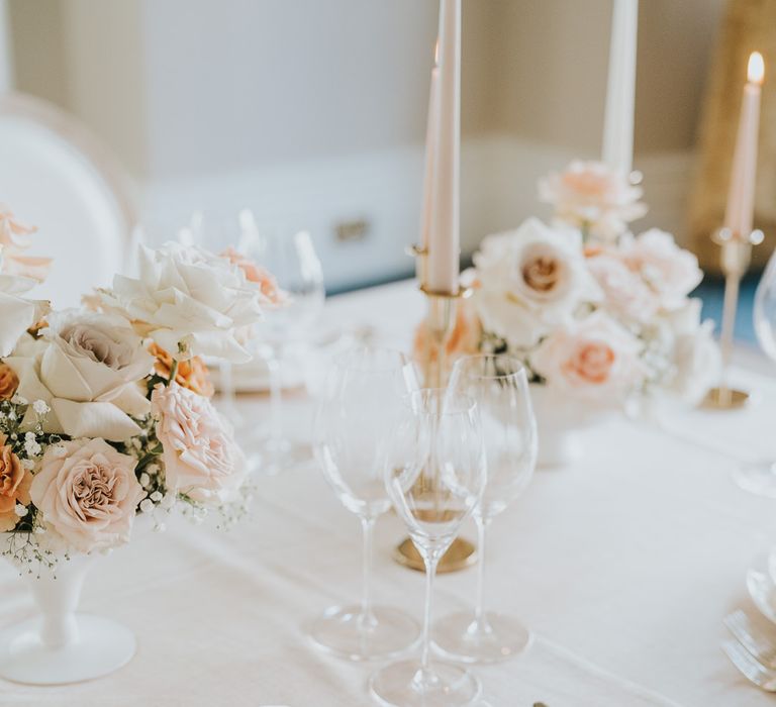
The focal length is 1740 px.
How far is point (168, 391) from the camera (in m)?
1.215
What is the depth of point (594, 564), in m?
1.456
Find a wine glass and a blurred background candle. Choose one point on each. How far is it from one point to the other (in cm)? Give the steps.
Wine glass: at (363, 488), depth ≈ 129.4 cm
Blurred background candle: at (428, 164), depth ≈ 144.8 cm
Gap in the image plane ≈ 26.4 cm
Depth gap = 144.8 − 129.4 = 15.4 cm
Straight-line distance = √(gap in the image plane² + depth gap²) = √(26.4² + 15.4²) = 30.6 cm
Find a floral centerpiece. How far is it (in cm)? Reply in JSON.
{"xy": [591, 303], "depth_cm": 161.8}
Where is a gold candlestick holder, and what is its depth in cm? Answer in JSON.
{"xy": [439, 379], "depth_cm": 147.3}
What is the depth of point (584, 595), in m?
1.407
